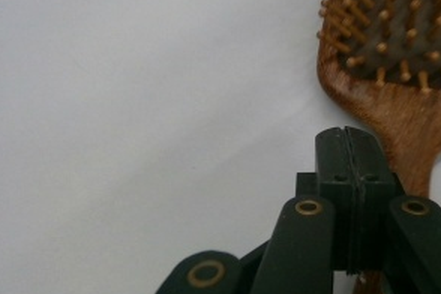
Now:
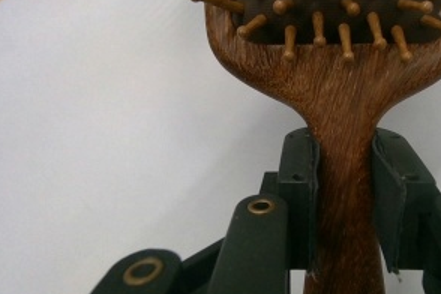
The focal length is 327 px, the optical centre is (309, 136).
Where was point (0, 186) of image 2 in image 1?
out of view
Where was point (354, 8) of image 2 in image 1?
moved
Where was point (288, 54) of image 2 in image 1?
moved
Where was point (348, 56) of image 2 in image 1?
moved
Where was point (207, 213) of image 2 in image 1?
[229, 89]
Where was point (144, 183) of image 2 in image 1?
[150, 47]
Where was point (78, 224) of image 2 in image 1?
[60, 83]
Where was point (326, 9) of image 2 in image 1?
moved
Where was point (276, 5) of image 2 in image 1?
moved
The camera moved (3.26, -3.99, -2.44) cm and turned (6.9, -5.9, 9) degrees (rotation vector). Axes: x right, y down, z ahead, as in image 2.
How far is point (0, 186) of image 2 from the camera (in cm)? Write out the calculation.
Same point in image 1: out of view, so can't triangulate
Depth: about 21.5 cm
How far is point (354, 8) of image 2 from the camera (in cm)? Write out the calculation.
Same point in image 1: it moved, so can't triangulate
Depth: about 8.1 cm
